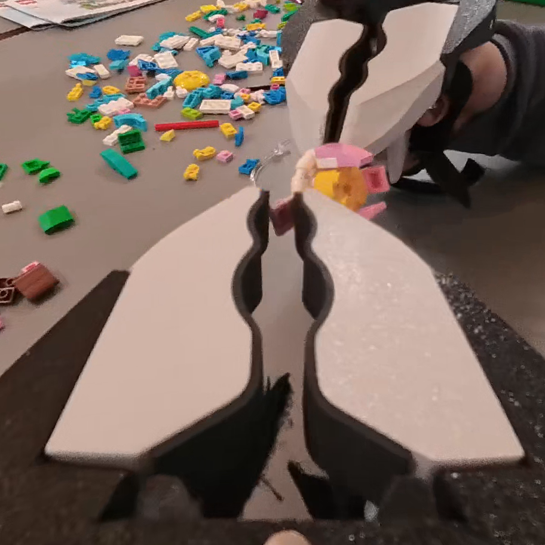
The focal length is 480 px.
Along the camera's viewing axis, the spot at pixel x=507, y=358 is 3.1in out.
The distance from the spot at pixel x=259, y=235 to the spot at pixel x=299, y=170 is 2.0in.
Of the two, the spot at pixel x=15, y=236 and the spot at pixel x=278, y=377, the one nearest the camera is the spot at pixel x=278, y=377.
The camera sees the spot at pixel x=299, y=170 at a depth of 5.9in.
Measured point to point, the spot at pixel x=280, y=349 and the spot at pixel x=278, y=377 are 0.6in apart.
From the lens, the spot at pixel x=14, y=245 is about 10.6in away.
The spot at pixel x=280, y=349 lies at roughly 8.5in from the camera.
